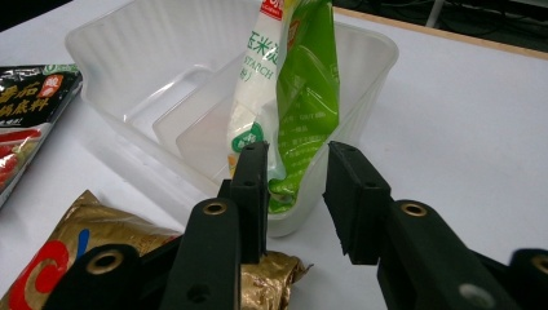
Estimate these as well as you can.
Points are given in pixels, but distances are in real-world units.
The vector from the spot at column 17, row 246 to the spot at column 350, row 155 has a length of 26.2 centimetres.
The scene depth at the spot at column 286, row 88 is 16.6 centimetres.
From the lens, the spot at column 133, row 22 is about 26.0 centimetres away.
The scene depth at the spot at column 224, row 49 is 29.9 centimetres.
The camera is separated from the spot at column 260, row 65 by 17.4 centimetres.
